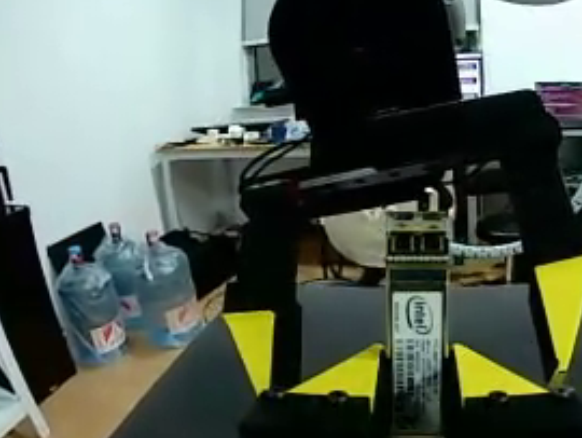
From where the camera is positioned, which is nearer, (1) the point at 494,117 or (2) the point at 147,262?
(1) the point at 494,117

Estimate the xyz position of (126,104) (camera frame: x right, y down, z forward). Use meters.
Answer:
(-1.005, -0.632, 2.511)

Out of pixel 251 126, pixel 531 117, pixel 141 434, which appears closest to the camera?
pixel 531 117

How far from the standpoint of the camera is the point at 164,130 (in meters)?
2.849

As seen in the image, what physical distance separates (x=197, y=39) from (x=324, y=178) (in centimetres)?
317.4

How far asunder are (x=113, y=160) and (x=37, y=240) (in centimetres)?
68.1

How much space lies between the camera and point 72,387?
1639mm

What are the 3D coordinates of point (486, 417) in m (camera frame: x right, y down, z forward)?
(0.038, 0.042, 0.082)

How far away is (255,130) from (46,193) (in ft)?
4.372

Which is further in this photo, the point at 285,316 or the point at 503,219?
the point at 503,219

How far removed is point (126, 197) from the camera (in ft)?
8.486

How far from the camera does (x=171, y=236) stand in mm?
2709

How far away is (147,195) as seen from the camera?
275.9cm

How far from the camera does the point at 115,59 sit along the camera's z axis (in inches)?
93.55

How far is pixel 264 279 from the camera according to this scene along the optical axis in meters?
0.168

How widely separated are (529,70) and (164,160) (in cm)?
236.1

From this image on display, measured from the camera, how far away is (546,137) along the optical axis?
14.4 cm

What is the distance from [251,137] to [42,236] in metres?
1.354

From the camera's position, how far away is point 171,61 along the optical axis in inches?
111.28

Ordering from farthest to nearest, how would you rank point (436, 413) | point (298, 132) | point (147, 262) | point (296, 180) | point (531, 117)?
point (298, 132)
point (147, 262)
point (296, 180)
point (531, 117)
point (436, 413)

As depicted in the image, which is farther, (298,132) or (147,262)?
(298,132)

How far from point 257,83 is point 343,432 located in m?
3.546

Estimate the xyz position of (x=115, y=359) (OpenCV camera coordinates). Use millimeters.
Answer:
(-798, 607, 1829)
